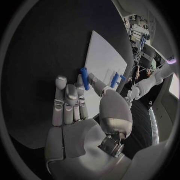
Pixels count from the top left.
straight-line distance point (128, 69) to the small blue peg at (85, 78)	53.4 cm
lens-to-small blue peg at (85, 78) distance	12.0 cm
further back: point (85, 42) or point (126, 73)	Point (126, 73)
point (48, 109) or point (65, 55) in front	Point (65, 55)
nearer the camera, point (130, 63) or point (90, 34)	Point (90, 34)
point (128, 69) z distance from camera	41.1 cm
